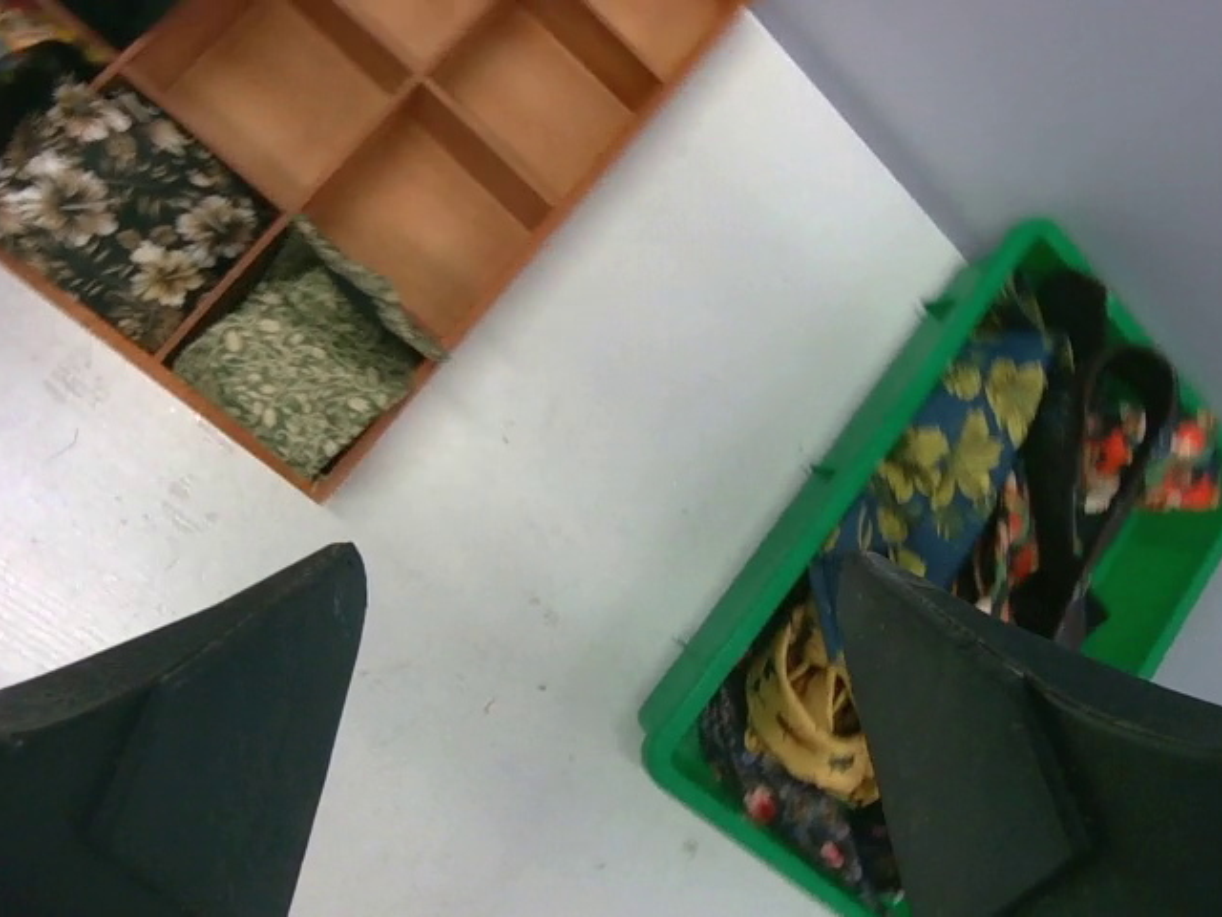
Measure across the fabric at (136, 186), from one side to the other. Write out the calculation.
Physical size ≈ 7.7 cm
Edges: (61, 287), (180, 128)
Size in pixels = √((180 - 61)² + (287 - 128)²) = 199 px
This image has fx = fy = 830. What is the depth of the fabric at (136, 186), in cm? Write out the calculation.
Depth = focal length · physical size / size in pixels = 830 · 7.7 / 199 = 32.1 cm
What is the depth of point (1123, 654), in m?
0.493
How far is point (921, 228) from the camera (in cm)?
50.9
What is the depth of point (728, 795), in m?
0.418
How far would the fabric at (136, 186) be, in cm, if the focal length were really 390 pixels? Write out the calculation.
Depth = focal length · physical size / size in pixels = 390 · 7.7 / 199 = 15.1 cm
